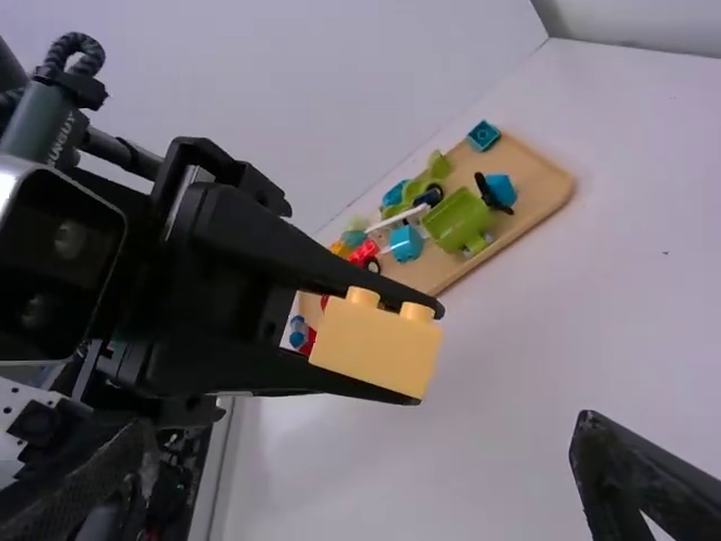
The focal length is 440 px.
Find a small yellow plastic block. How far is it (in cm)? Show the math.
Pixel: (376, 346)
Opposite edges: (322, 320), (435, 357)
Size in pixels = sqrt((435 - 322)^2 + (357 - 320)^2) = 119 px
Real size: about 3.2 cm
Distance = focal length * real size / size in pixels = 440 * 3.2 / 119 = 11.8 cm
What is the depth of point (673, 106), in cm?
42.6
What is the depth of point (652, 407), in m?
0.265
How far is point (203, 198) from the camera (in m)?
0.142
